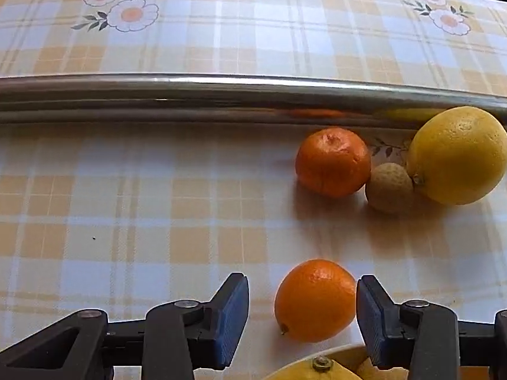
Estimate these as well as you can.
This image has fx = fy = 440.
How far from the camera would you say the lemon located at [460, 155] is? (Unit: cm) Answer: About 22.4 centimetres.
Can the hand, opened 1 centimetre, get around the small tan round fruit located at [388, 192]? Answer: No.
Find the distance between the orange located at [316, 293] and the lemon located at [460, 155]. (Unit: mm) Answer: About 107 millimetres.
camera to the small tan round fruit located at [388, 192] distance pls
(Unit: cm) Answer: About 23.5 centimetres.
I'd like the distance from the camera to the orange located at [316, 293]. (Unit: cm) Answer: About 18.6 centimetres.
